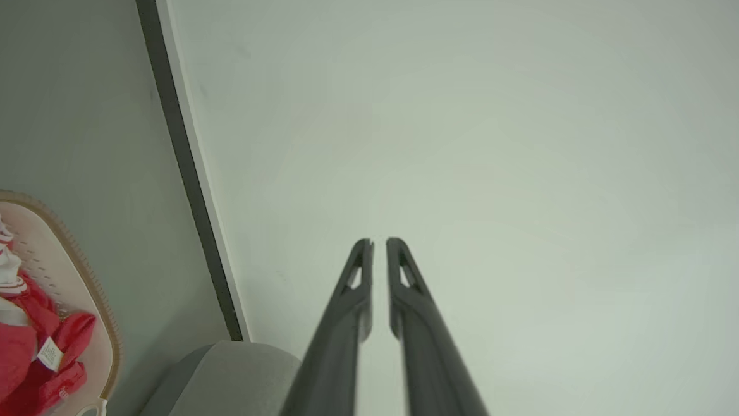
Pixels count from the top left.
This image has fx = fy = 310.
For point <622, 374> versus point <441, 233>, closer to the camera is point <441, 233>.
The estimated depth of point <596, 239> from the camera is seventy-six centimetres.
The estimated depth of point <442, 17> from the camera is fifty-nine centimetres.
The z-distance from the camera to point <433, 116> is sixty-six centimetres.
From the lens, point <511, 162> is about seventy centimetres away.
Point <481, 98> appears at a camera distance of sixty-four centimetres.
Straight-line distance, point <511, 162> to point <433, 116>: twenty-one centimetres.
